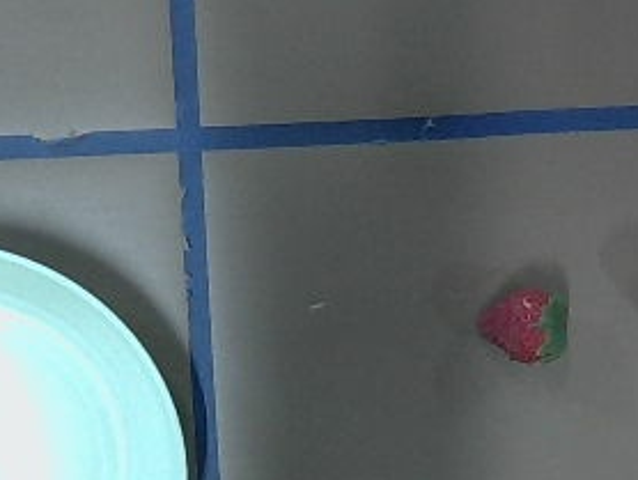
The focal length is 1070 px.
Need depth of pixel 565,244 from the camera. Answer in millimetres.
468mm from the camera.
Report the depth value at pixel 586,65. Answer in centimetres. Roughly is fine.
About 46cm.
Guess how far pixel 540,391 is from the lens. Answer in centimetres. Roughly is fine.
Looks like 48cm.
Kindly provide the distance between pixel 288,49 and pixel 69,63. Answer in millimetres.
They're about 90mm apart.
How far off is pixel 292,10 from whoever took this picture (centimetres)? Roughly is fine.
45cm, roughly.
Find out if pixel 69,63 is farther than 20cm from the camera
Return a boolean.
True
